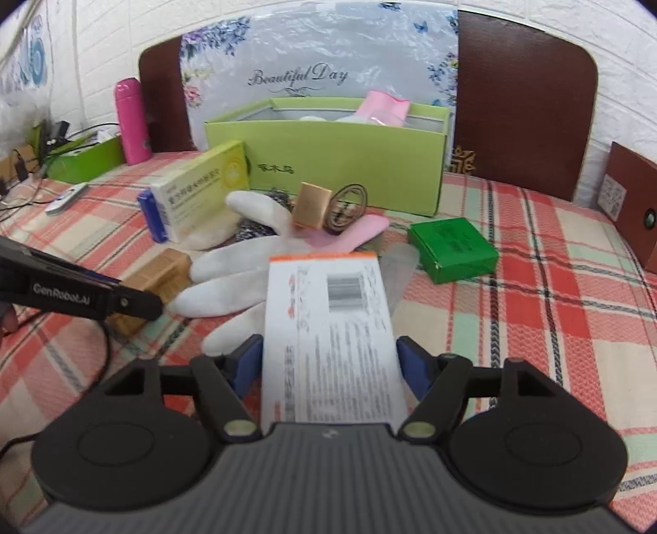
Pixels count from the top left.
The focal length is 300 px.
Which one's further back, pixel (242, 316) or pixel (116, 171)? pixel (116, 171)
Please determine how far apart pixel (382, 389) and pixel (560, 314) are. around 7.2 inches
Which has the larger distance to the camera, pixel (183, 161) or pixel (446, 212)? pixel (183, 161)
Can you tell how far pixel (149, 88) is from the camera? around 20.1 inches
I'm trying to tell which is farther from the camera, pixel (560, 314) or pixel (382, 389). pixel (560, 314)
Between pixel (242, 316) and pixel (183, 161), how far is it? around 17.3 inches
